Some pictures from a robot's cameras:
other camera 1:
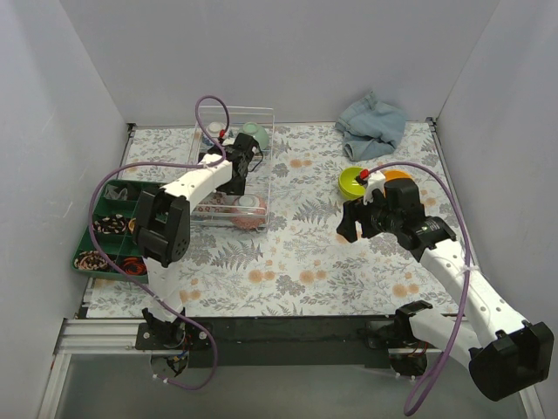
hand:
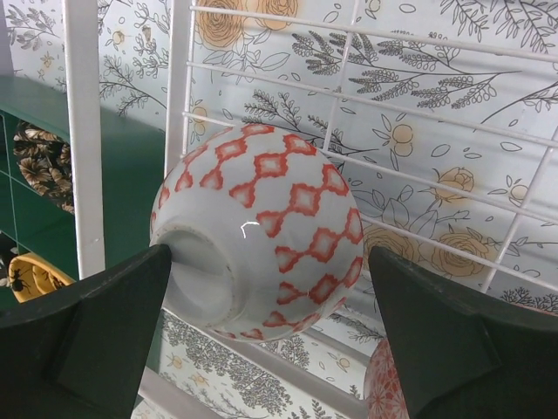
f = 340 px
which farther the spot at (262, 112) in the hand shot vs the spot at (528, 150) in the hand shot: the spot at (262, 112) in the hand shot
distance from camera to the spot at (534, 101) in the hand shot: 16cm
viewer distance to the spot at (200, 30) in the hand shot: 22cm
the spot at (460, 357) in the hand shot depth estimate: 8cm
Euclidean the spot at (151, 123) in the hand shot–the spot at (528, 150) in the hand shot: 25cm
